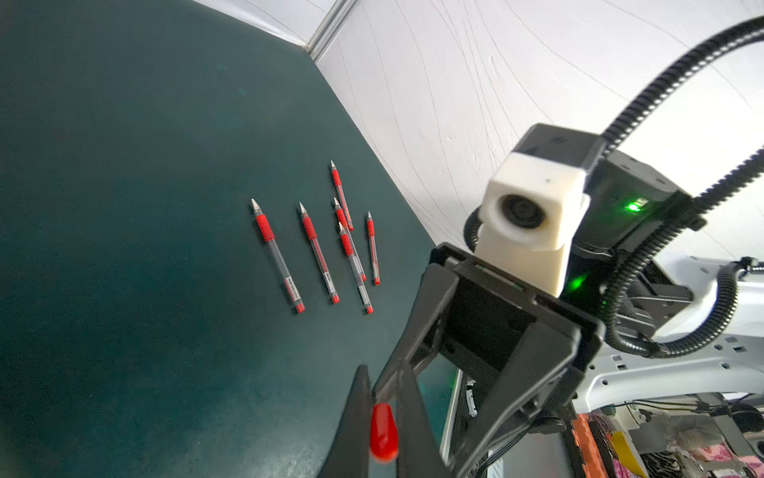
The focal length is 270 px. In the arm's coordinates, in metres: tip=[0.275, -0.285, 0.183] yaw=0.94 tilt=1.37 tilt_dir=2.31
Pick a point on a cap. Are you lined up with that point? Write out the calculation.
Cap: pixel (383, 432)
Going straight down, the gripper lands at: (198, 455)
Error right in the picture ≈ -0.003 m
Error up in the picture ≈ -0.015 m, after correcting for the viewing angle (in raw pixels, the point is above the landing spot)
Picture right, in the arm's axes = (cos(yaw), sin(yaw)) = (cos(0.94), sin(0.94)) = (0.590, 0.808)
Picture up, in the arm's axes = (-sin(yaw), cos(yaw)) = (-0.808, 0.590)
Move = error right × picture right + error up × picture up = -0.003 × (0.590, 0.808) + (-0.015) × (-0.808, 0.590) = (0.010, -0.011) m
Goal = tip + move = (0.275, -0.285) + (0.010, -0.011) = (0.285, -0.296) m
Length of the move = √(0.010² + (-0.011)²) = 0.015 m
Lined up (within 0.02 m)? 0.015 < 0.02, so yes
